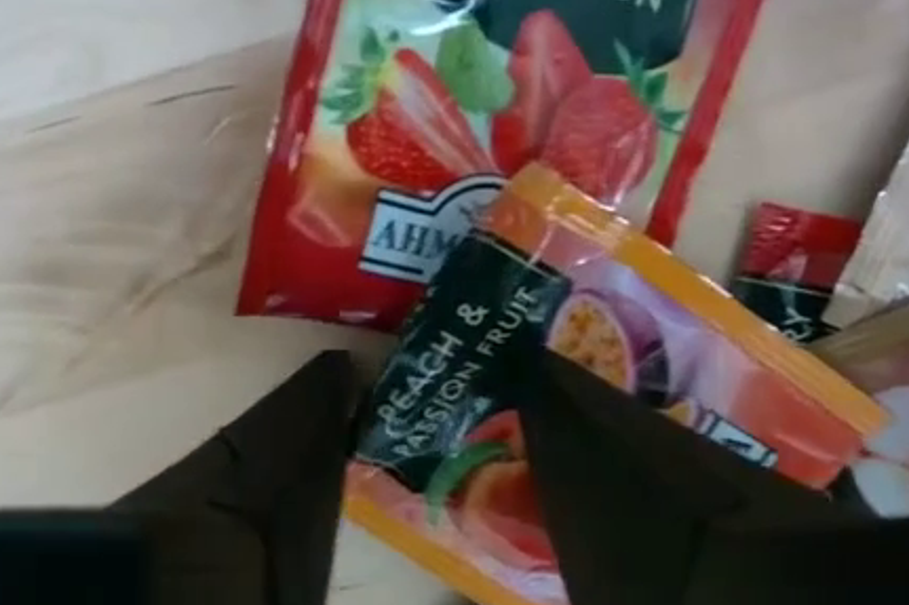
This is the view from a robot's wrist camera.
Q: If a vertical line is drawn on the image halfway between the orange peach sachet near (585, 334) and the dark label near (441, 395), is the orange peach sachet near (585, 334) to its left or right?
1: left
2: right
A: 2: right
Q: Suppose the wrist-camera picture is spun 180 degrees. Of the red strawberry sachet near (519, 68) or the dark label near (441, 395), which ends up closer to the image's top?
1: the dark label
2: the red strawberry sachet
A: 1: the dark label
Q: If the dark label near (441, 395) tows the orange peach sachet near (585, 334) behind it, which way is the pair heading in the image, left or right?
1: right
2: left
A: 2: left
